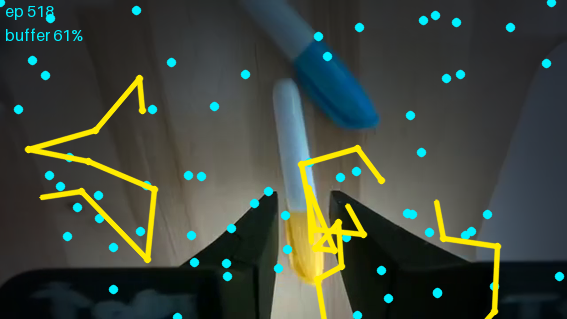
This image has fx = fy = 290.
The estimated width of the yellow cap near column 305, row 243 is 0.014 metres.
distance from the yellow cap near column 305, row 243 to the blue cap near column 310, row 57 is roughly 0.071 metres
